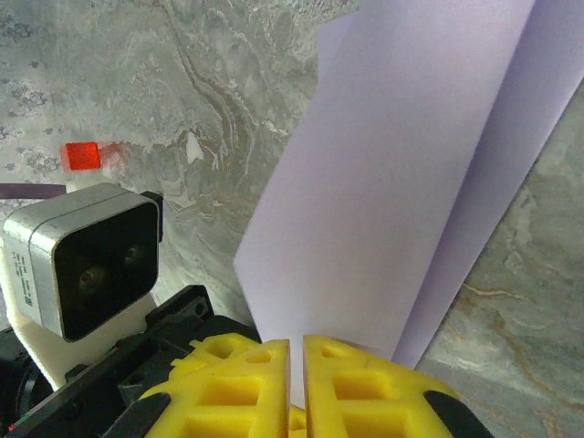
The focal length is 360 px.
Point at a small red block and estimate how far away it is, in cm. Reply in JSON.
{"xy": [78, 155], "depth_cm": 38.6}
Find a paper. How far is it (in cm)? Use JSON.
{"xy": [366, 186], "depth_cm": 10.0}
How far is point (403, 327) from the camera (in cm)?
10.1
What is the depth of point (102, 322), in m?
0.12
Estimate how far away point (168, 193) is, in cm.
25.0
